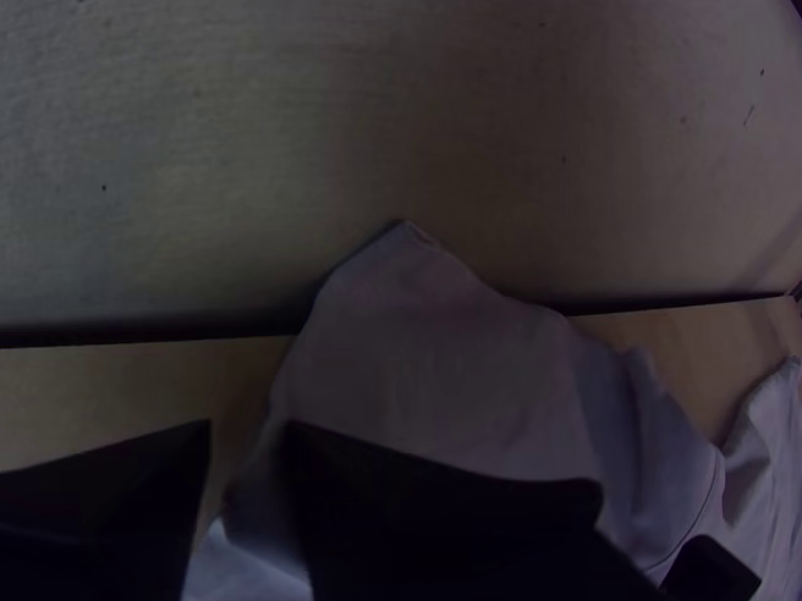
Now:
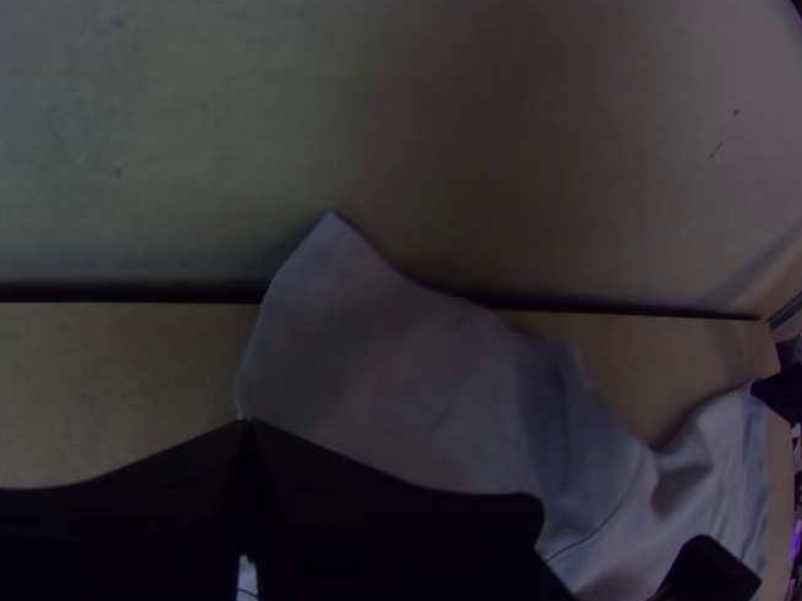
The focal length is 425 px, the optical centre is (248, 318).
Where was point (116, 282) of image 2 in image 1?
[120, 321]
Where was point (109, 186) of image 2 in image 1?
[98, 206]
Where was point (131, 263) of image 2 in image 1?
[134, 297]
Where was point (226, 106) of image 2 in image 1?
[231, 94]
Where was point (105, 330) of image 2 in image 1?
[109, 377]
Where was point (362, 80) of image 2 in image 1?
[393, 50]
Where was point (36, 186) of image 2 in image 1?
[14, 213]
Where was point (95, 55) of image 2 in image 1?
[65, 43]
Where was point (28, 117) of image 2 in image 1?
out of view
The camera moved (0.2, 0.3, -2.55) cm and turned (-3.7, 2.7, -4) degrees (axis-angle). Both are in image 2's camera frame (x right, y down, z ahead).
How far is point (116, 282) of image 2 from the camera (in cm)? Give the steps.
Same point in image 1: (120, 321)
Lens distortion: small
Without the rotation = (120, 321) rotated by (3.7, -2.7, 4) degrees = (99, 284)
Parallax in x = 99 - 116 = -17 px
Pixels from centre = 99 - 248 = -149 px
Depth = (focal length × move right - pixels from centre × move ahead) / parallax = (425 × 0.2 - (-149) × (-2.55)) / (-17) = (85 - 379.95) / (-17) = -294.95 / (-17) = 17.3 cm
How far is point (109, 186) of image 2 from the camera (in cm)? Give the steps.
Same point in image 1: (98, 206)
Lens distortion: too large to triangulate
Estimated depth ≈ 13.3 cm
